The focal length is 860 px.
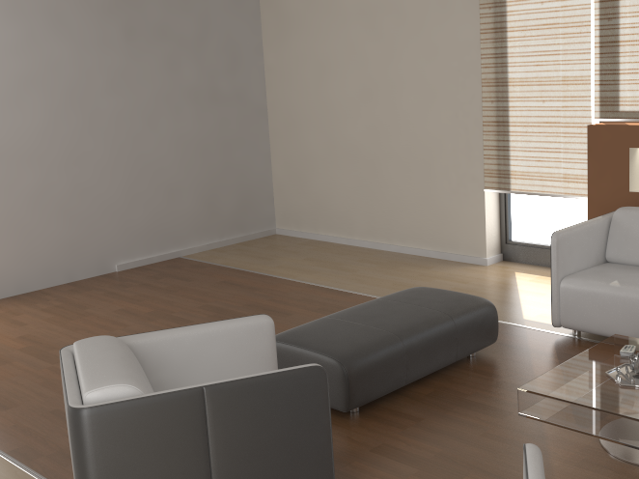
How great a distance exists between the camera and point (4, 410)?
473 cm

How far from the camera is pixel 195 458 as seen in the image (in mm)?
3068

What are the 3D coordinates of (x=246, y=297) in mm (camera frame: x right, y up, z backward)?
(-558, -448, -6646)

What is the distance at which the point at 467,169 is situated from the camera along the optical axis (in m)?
7.11

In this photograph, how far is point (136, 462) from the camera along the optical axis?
3.00m

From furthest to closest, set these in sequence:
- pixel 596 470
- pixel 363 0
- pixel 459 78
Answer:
pixel 363 0 > pixel 459 78 > pixel 596 470

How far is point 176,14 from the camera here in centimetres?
796

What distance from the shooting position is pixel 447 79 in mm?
7089

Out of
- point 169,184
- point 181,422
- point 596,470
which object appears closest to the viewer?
point 181,422

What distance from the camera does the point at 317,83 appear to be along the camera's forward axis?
822cm

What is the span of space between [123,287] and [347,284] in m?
1.89

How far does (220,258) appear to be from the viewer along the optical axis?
8.08 m

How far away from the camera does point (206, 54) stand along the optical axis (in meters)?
8.23

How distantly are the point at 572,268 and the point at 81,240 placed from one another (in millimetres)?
4301

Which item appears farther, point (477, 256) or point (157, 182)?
point (157, 182)

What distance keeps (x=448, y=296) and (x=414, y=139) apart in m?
2.71

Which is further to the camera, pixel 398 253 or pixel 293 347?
pixel 398 253

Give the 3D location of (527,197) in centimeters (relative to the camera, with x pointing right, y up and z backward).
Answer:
(173, 35, -702)

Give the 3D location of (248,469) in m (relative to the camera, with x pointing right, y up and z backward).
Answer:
(-0.25, -0.83, -3.14)

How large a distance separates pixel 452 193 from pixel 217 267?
2.19m

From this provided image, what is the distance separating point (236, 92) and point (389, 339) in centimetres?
471

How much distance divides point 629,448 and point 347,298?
2980 mm

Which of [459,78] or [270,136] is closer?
[459,78]
